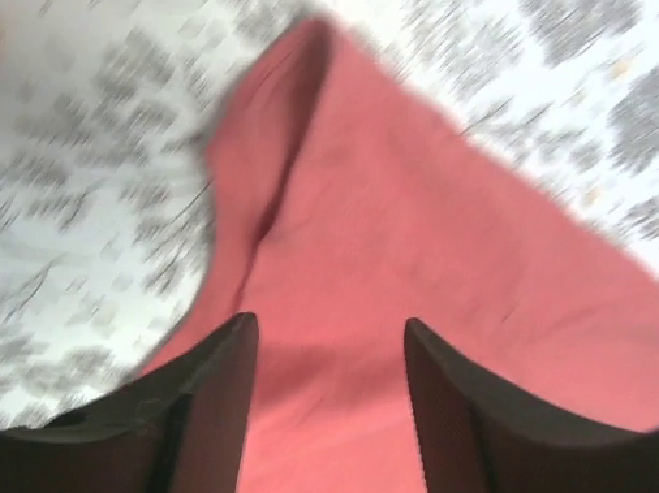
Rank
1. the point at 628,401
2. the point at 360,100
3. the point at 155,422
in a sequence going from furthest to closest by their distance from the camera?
the point at 628,401
the point at 360,100
the point at 155,422

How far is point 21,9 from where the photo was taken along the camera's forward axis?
16.9 centimetres

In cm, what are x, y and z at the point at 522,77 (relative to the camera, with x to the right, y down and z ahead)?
(9.5, -8.3, 25.3)

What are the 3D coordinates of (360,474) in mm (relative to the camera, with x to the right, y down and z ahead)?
(20, 148, 326)

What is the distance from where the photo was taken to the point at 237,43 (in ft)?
0.650

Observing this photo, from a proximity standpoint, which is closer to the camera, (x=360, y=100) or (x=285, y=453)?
(x=360, y=100)

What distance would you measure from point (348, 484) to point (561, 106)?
0.856 feet

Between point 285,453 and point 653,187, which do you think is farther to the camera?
point 653,187

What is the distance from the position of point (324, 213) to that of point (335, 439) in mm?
146

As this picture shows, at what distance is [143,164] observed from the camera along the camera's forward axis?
203mm

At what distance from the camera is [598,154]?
0.293 meters

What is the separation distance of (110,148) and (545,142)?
21.5 cm

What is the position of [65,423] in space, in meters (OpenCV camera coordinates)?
(-0.037, 0.025, 0.071)

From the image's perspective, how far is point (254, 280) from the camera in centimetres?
24.0

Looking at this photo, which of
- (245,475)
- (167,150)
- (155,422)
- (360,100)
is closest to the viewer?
(155,422)

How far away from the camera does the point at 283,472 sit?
298mm

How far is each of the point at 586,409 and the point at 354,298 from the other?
0.258m

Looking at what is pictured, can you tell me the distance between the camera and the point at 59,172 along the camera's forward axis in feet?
0.631

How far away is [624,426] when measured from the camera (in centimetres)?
43.7

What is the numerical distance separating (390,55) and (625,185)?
0.607 ft

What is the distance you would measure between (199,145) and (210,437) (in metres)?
0.140

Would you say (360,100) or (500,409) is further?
(360,100)

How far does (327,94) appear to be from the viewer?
217 mm
